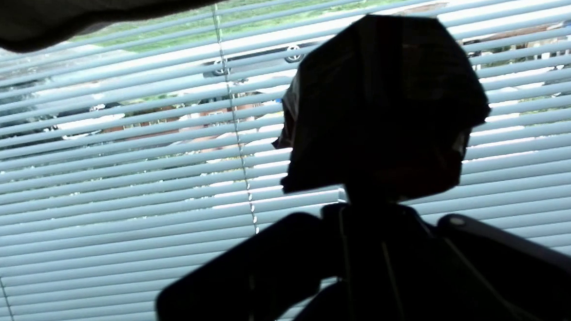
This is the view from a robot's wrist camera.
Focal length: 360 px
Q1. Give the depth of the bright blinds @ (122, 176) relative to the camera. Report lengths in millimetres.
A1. 579 mm.

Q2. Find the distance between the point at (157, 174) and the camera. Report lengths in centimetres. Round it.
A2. I'd say 57 cm.

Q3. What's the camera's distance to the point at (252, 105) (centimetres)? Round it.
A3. It's about 53 cm away.

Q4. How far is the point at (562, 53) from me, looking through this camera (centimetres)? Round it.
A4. Close to 47 cm.

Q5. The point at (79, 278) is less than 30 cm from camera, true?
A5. No

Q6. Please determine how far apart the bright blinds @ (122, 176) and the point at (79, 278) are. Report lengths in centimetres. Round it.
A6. Estimated: 21 cm.

